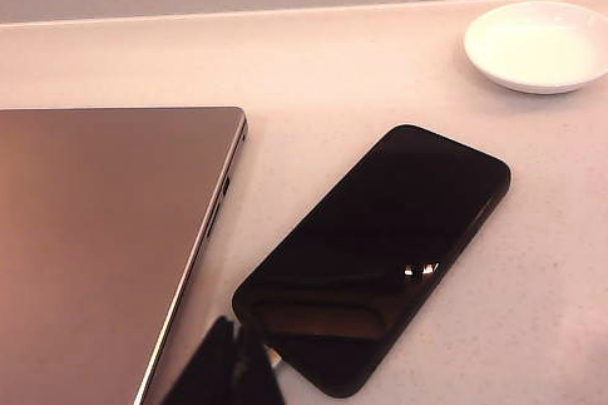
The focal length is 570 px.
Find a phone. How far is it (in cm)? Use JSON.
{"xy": [336, 292], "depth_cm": 29.1}
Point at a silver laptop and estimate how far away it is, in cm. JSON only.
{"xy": [47, 230], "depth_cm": 34.2}
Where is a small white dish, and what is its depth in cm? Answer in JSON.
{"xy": [530, 47], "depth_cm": 41.9}
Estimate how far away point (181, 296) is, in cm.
29.3
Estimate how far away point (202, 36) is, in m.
0.52
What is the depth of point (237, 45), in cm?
50.2
